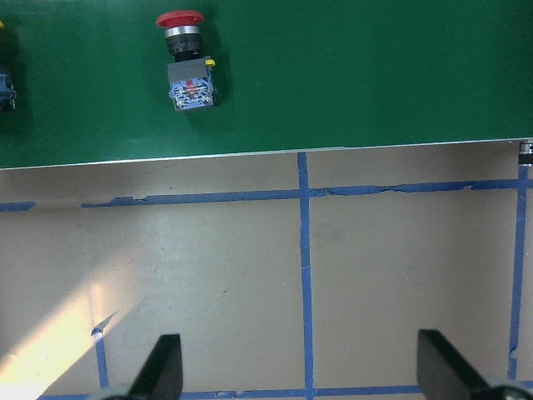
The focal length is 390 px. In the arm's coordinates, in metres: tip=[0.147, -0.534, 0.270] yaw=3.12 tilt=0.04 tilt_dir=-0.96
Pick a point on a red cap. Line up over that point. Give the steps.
Red cap: at (184, 17)
Spot straight below the gripper: (285, 232)
Gap right in the picture ≈ -0.080 m
Gap up in the picture ≈ 0.194 m
Picture right, in the arm's axes = (cos(yaw), sin(yaw)) = (cos(3.12), sin(3.12)) = (-1.000, 0.022)
Picture up, in the arm's axes = (-sin(yaw), cos(yaw)) = (-0.022, -1.000)
Move = gap right × picture right + gap up × picture up = -0.080 × (-1.000, 0.022) + 0.194 × (-0.022, -1.000) = (0.076, -0.196) m
Target = tip + move = (0.147, -0.534) + (0.076, -0.196) = (0.223, -0.730) m
Distance to move = √(0.076² + (-0.196)²) = 0.210 m
Lined up to begin with (within 0.02 m)? 0.210 ≥ 0.02, so no
